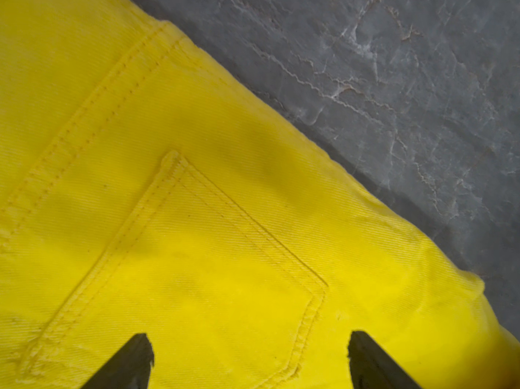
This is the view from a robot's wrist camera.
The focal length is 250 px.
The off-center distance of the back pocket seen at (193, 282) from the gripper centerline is 27mm to the left.
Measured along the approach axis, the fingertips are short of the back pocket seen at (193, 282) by 43mm.
